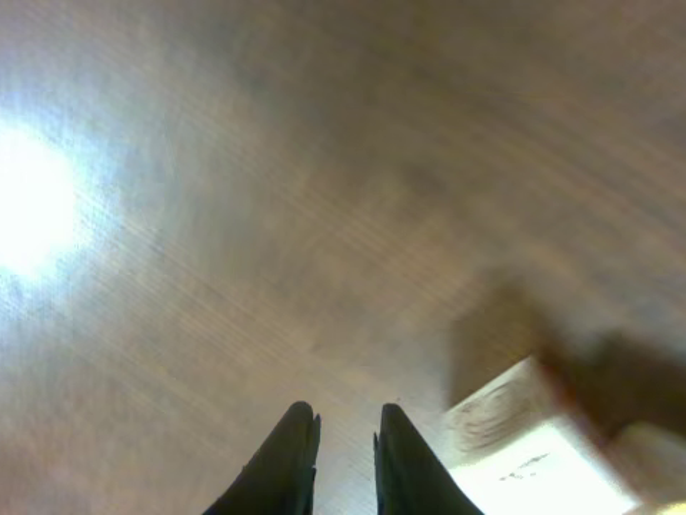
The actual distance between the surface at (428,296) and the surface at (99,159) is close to 0.11 m.
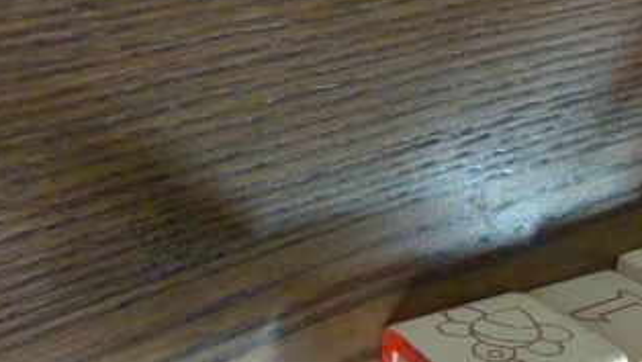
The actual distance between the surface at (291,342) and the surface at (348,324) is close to 0.01 m.
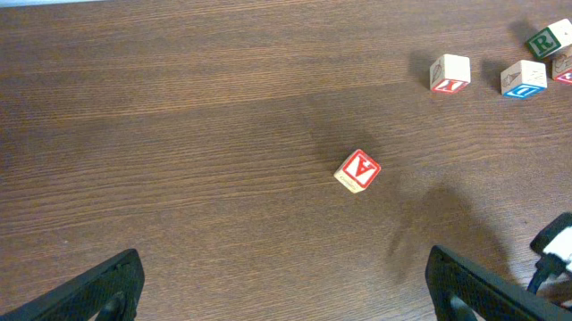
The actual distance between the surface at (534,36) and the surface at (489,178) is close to 0.20 m.
